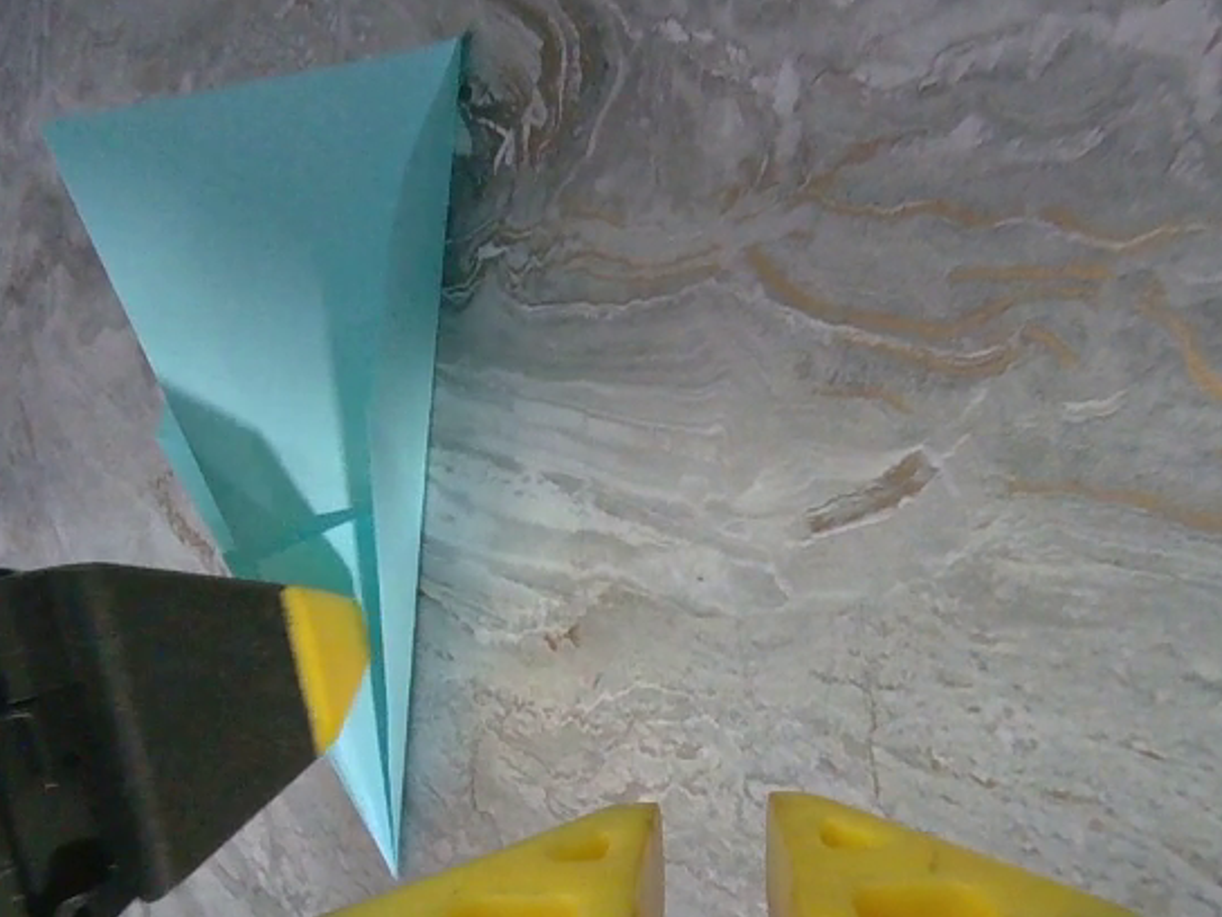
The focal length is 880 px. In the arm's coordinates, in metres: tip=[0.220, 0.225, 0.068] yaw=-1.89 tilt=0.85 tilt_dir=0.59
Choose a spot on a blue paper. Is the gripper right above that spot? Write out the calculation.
Blue paper: at (322, 158)
Spot straight below the gripper: (951, 746)
Offset right in the picture ≈ -0.151 m
Offset up in the picture ≈ 0.130 m
Picture right, in the arm's axes = (cos(yaw), sin(yaw)) = (cos(-1.89), sin(-1.89)) = (-0.314, -0.949)
Picture up, in the arm's axes = (-sin(yaw), cos(yaw)) = (0.949, -0.314)
Move = offset right × picture right + offset up × picture up = -0.151 × (-0.314, -0.949) + 0.130 × (0.949, -0.314) = (0.171, 0.102) m
Target = tip + move = (0.220, 0.225) + (0.171, 0.102) = (0.391, 0.327) m
Length of the move = √(0.171² + 0.102²) = 0.199 m
Lined up (within 0.02 m)? 0.199 ≥ 0.02, so no
